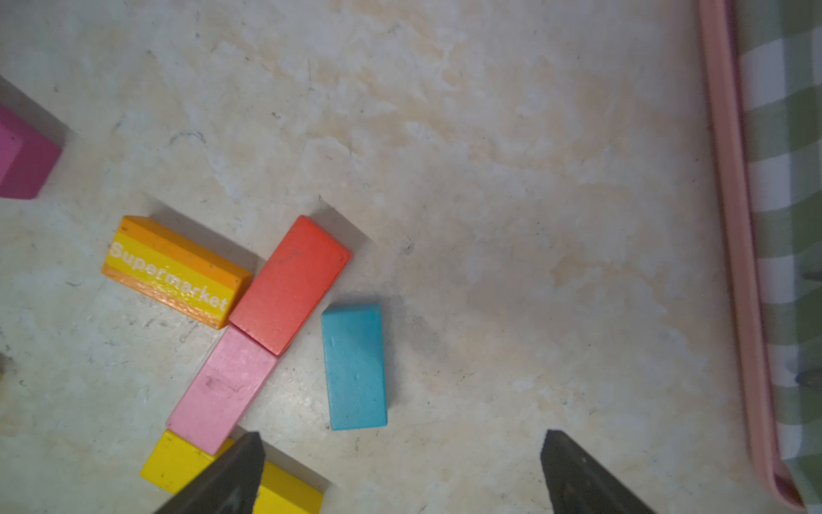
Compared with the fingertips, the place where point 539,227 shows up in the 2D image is higher.
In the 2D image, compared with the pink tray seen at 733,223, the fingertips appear lower.
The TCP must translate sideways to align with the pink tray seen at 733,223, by 17cm to the right.
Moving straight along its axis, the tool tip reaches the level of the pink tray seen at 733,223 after 9cm.
